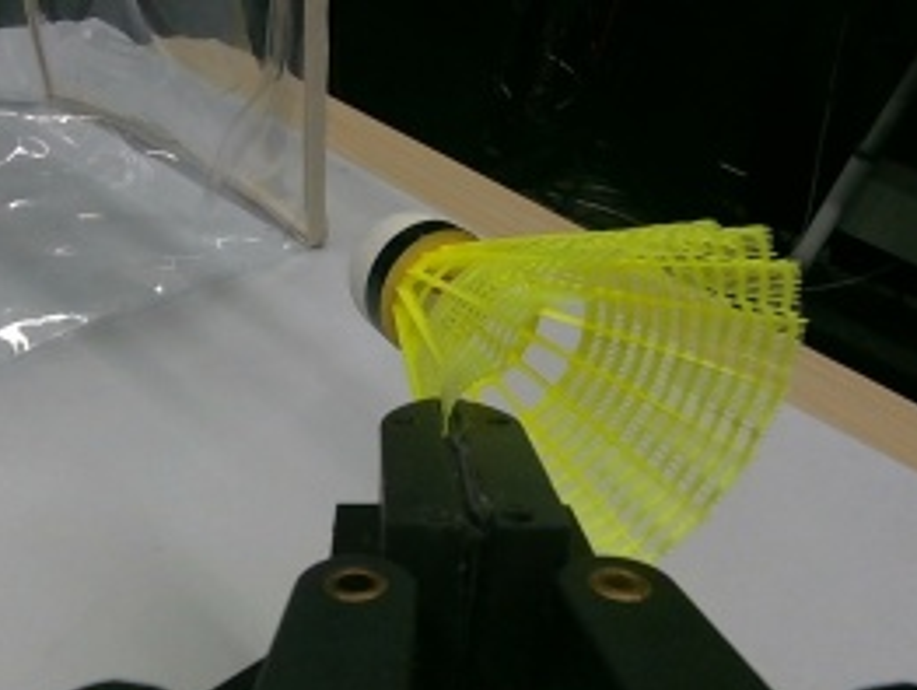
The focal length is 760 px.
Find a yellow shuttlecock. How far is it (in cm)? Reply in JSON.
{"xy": [621, 334], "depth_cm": 12.2}
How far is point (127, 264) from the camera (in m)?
0.324
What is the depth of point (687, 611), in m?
0.068
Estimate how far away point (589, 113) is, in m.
1.803
